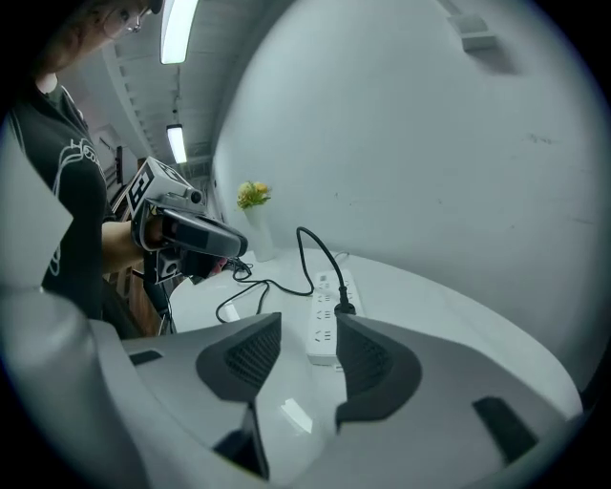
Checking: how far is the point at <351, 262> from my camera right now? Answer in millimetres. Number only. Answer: 464
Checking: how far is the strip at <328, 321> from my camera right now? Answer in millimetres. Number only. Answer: 215
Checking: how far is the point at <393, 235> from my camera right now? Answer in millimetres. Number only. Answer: 383
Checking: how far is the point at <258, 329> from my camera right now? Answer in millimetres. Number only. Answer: 70
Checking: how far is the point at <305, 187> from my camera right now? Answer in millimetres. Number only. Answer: 622
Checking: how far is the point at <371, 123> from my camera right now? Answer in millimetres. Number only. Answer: 315
